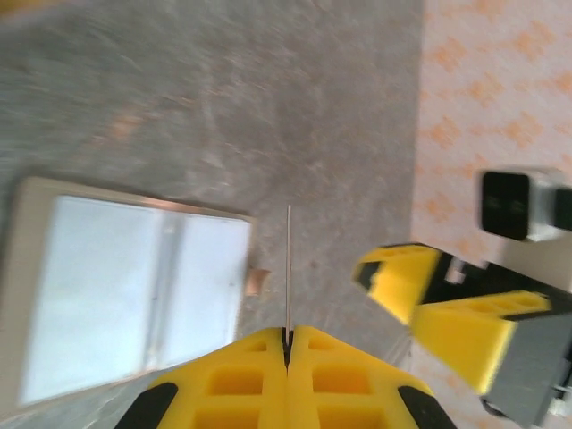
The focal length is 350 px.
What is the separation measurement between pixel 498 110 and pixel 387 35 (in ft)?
0.906

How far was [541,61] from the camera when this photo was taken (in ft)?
1.843

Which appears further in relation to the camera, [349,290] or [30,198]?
[349,290]

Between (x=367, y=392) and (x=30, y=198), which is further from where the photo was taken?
(x=30, y=198)

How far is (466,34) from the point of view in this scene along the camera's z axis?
2.035 feet

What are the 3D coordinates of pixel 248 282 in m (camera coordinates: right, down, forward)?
(-0.026, 0.054, 0.280)

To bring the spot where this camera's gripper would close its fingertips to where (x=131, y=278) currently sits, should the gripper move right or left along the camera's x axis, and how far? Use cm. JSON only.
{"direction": "left", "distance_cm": 8.2}

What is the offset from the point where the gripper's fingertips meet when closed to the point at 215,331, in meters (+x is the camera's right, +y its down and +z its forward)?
(-0.047, 0.046, 0.150)

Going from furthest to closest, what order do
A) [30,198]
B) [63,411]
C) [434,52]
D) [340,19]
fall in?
[434,52]
[340,19]
[63,411]
[30,198]

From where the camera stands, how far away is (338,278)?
421 mm

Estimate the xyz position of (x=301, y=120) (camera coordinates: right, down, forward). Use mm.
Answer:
(18, -87, 322)

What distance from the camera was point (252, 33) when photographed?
257 mm

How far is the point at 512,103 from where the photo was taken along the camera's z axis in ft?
1.938

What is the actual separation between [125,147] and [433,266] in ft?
0.681

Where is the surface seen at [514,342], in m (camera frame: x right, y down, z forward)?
(0.097, 0.053, 0.145)

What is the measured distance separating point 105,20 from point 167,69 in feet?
0.128

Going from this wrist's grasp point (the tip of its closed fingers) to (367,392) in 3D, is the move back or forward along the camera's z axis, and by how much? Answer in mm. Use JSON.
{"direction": "back", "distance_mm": 28}

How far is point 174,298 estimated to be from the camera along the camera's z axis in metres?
0.212

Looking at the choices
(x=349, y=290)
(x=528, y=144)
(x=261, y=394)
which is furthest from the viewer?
(x=528, y=144)

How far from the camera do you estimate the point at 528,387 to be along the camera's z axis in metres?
0.152

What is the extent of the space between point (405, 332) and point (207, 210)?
1.951ft

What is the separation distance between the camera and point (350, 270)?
448 mm

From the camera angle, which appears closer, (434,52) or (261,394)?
(261,394)

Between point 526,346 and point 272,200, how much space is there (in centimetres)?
19.9

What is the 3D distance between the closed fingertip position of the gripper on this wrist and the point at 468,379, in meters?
0.103

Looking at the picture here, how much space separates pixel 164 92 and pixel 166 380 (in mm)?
178

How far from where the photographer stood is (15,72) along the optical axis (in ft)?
0.476
